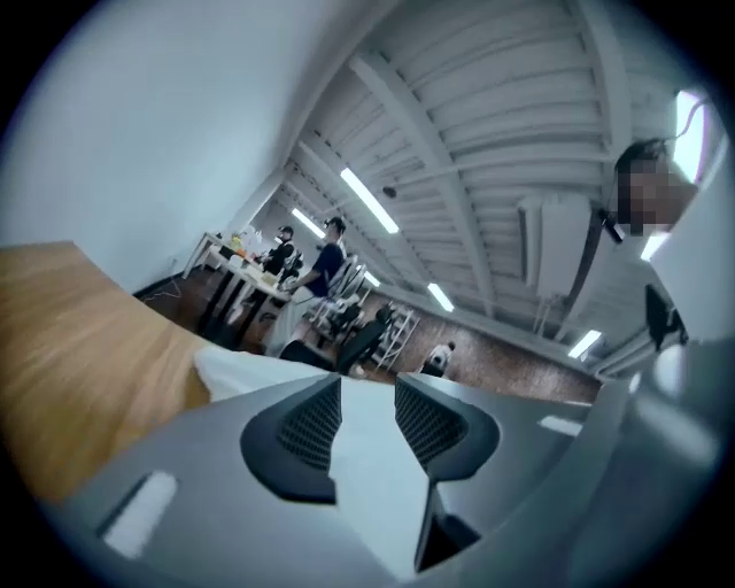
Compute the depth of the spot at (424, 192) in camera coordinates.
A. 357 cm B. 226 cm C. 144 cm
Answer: B
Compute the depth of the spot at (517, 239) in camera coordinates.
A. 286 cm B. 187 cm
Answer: B
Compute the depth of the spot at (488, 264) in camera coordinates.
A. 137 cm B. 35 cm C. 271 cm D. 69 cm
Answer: C
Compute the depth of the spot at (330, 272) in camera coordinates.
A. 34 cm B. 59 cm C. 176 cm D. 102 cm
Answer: C
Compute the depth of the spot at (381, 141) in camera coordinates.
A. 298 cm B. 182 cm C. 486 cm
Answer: B
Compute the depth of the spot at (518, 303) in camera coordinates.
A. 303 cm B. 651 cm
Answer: A
